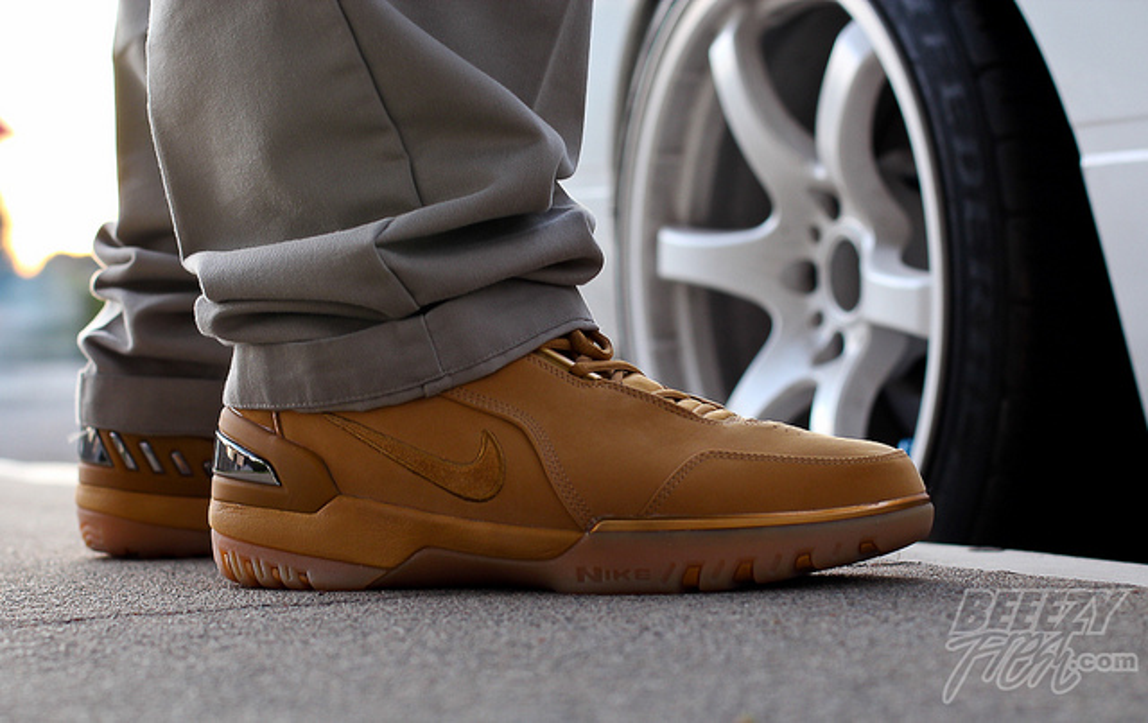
Estimate the camera's range to the shoe midsole at pixel (458, 533).
The shoe midsole at pixel (458, 533) has a depth from the camera of 82.1 cm.
Out of pixel (1039, 496) and the gum rubber outsole at pixel (605, 557), which one is the farther away?
Given pixel (1039, 496) and the gum rubber outsole at pixel (605, 557), the farther one from the lens is pixel (1039, 496).
Estimate how far from the lens the nike sneaker at pixel (549, 488) is.
Judging by eye, the nike sneaker at pixel (549, 488) is 81.3 cm from the camera.
Say the depth of the shoelace.
Relative to the camera, the shoelace sits at a depth of 84.2 cm.
